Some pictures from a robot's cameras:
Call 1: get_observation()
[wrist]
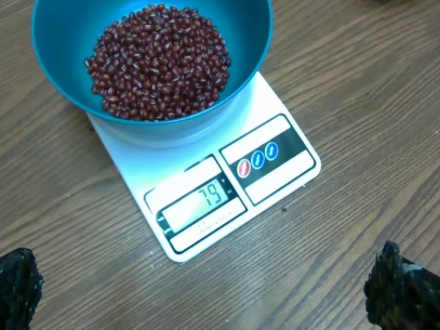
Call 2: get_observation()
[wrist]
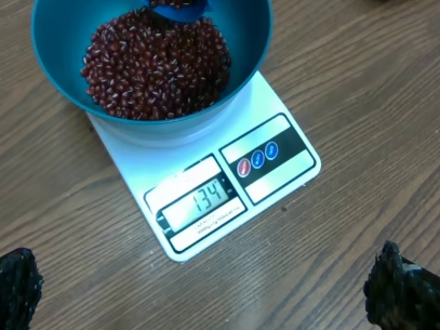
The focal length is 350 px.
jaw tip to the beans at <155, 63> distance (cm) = 21
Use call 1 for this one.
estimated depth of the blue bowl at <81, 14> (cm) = 29
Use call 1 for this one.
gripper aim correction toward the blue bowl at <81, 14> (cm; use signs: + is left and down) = (11, -4)
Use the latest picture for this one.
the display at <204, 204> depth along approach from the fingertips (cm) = 17
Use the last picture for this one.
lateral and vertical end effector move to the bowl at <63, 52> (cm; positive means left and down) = (11, -2)
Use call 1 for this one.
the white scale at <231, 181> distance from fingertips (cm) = 20
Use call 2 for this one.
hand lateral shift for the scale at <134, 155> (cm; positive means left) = 6
